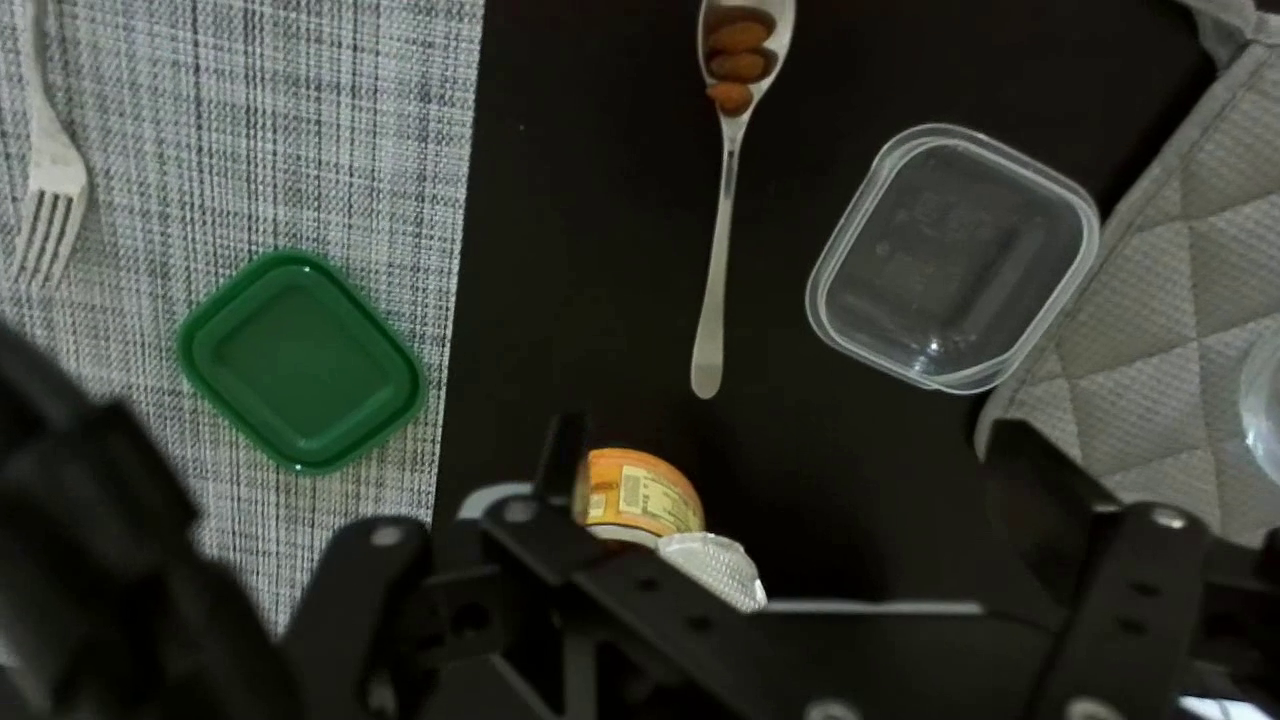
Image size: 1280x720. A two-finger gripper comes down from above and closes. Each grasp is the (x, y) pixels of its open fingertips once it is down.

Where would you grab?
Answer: [[806, 194], [911, 245]]

